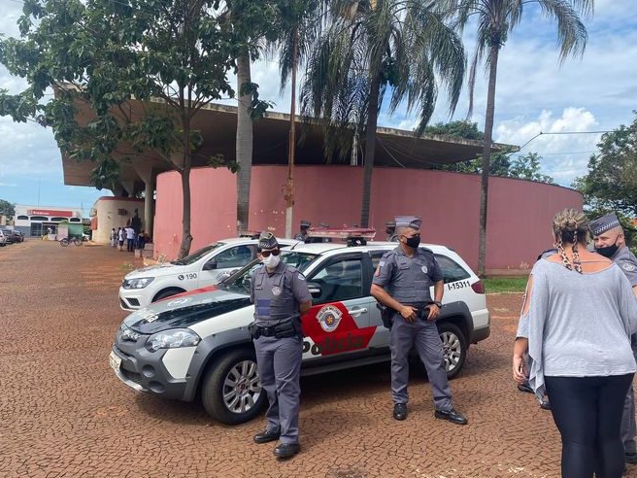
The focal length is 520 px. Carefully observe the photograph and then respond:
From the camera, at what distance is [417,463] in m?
3.74

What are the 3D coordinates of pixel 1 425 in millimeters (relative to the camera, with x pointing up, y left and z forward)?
(-1570, 2677, 4358)

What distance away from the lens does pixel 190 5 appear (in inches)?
415

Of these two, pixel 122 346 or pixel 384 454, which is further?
pixel 122 346

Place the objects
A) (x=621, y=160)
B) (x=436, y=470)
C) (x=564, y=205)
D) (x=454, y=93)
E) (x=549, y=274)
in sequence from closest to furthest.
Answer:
(x=549, y=274)
(x=436, y=470)
(x=454, y=93)
(x=564, y=205)
(x=621, y=160)

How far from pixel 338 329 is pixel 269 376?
1128mm

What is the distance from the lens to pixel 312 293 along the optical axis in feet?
15.9

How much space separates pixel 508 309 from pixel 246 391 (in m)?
7.86

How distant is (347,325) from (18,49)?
907cm

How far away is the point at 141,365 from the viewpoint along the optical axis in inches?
170

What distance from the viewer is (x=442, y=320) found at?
18.4 feet

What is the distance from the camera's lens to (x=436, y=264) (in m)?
4.73

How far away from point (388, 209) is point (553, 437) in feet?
39.1

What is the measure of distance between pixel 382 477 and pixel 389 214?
12.7 m

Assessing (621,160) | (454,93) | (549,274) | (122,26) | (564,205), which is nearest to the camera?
(549,274)

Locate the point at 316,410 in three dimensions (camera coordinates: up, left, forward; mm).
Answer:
(-1594, 23, 4828)

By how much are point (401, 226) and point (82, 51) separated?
7668 mm

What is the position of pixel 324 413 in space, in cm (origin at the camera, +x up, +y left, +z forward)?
(-159, -6, 475)

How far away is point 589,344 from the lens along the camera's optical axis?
8.40ft

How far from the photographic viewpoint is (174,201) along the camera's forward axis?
1841 cm

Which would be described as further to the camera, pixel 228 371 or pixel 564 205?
pixel 564 205

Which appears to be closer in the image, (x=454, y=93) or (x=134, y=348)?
(x=134, y=348)

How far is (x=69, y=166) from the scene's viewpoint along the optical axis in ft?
112
